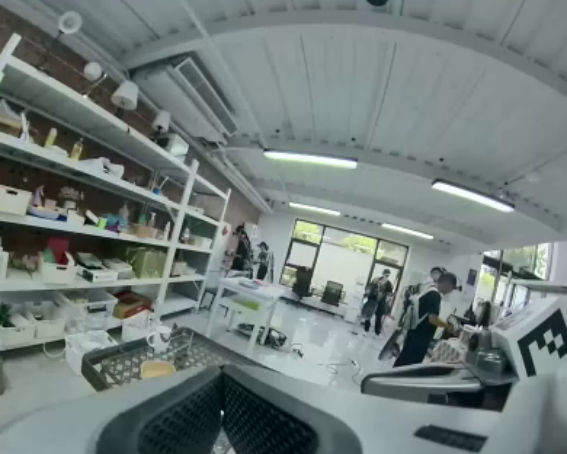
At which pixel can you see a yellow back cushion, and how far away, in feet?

I can't spot any yellow back cushion.

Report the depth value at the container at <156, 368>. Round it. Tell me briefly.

The range from the camera to the container at <156, 368> is 2ft.

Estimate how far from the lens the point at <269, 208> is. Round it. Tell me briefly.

Measured from the camera, the point at <269, 208> is 20ft away.

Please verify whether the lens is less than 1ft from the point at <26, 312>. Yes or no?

No.

